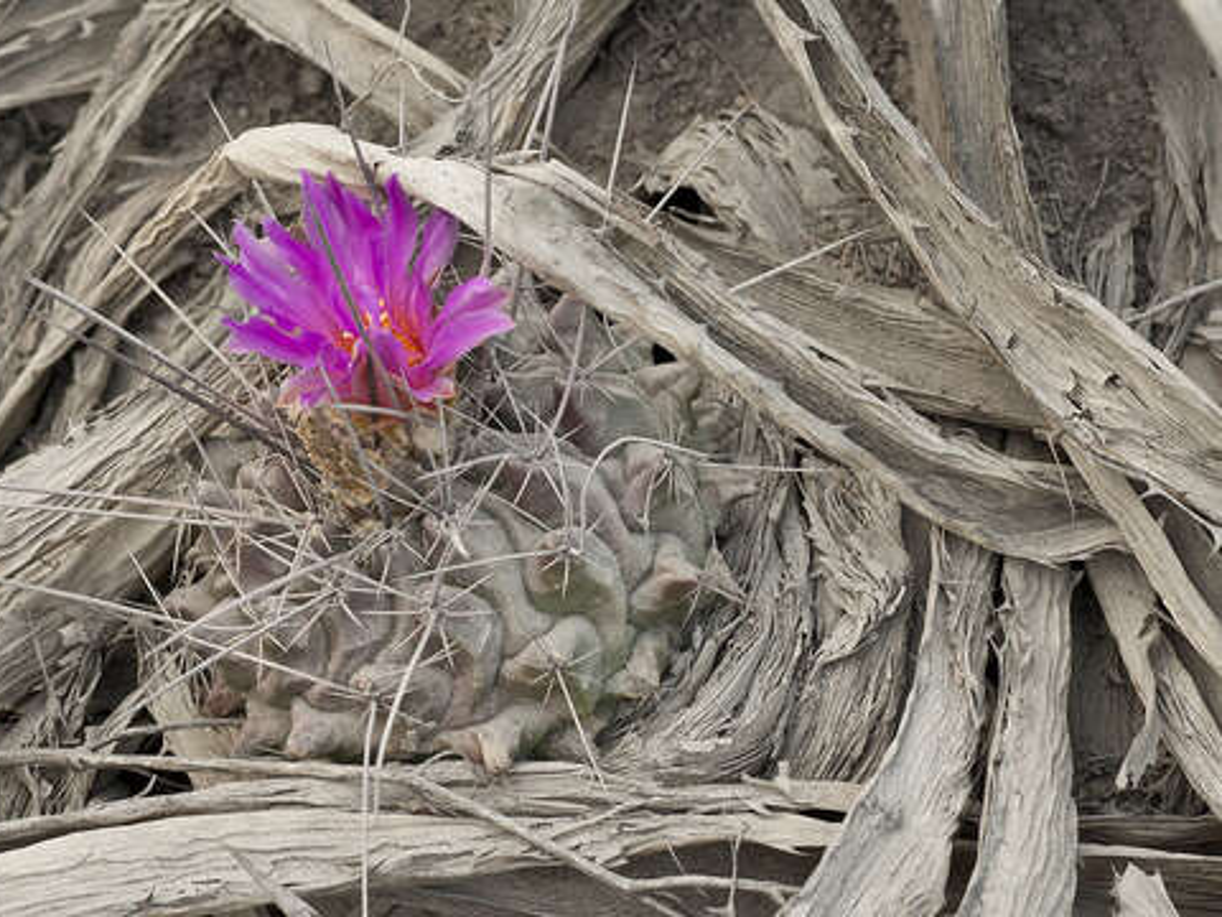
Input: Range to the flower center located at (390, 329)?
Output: 428 millimetres
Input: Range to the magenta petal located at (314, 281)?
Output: 424 millimetres
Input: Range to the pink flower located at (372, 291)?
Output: 427 millimetres
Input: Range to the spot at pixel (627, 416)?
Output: 460 millimetres
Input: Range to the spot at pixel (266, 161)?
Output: 477 millimetres
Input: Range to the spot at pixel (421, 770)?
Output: 441 millimetres
